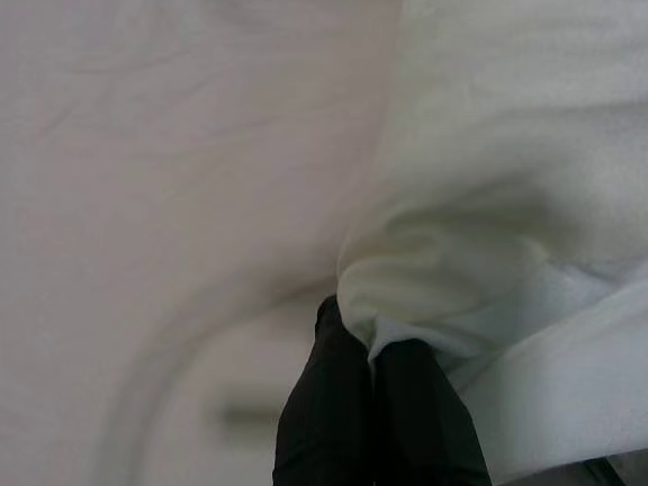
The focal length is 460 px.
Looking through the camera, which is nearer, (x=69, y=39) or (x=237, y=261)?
(x=237, y=261)

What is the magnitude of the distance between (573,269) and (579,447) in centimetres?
3.7

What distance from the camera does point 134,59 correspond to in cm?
19.7

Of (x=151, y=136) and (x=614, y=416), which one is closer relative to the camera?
(x=614, y=416)

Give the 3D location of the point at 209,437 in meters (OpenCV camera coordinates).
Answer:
(-0.039, 0.066, 0.155)

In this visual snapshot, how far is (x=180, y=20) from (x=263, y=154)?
0.077 m

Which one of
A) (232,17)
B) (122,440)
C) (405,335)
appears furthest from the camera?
(232,17)

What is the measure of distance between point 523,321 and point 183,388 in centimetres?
11.7

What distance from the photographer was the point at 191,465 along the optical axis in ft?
0.505

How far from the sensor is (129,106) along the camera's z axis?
191 mm

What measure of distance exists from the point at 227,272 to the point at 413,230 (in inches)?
3.76

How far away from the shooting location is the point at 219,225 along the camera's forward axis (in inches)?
6.80

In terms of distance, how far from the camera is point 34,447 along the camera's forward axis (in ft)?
0.533

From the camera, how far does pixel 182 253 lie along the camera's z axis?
0.173 metres

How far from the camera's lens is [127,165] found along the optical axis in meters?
0.185

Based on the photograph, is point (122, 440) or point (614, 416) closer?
point (614, 416)

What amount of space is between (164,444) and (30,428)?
51mm

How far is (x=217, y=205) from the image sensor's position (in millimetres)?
175

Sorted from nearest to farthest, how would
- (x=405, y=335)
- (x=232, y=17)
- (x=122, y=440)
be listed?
1. (x=405, y=335)
2. (x=122, y=440)
3. (x=232, y=17)

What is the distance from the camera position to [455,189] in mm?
87

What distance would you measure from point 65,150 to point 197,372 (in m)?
0.109

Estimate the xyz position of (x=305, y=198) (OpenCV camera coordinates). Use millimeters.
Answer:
(-7, -16, 169)

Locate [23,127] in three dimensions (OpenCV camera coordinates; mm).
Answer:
(-129, -50, 197)
